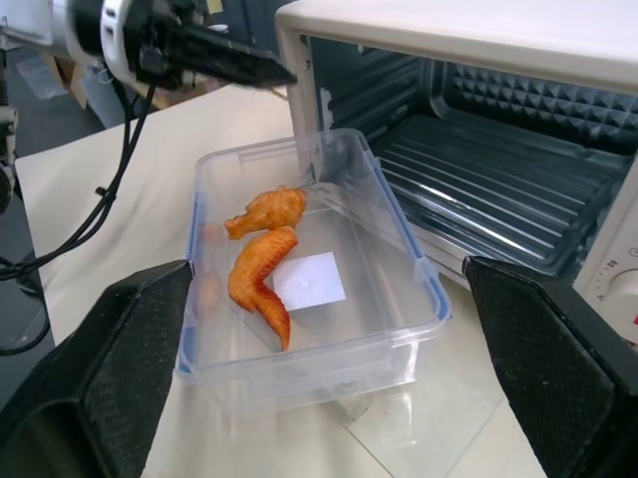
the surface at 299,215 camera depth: 339 mm
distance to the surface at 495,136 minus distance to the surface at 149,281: 335 mm
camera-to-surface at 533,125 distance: 410 mm
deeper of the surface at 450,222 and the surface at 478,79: the surface at 478,79
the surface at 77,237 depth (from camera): 413 mm
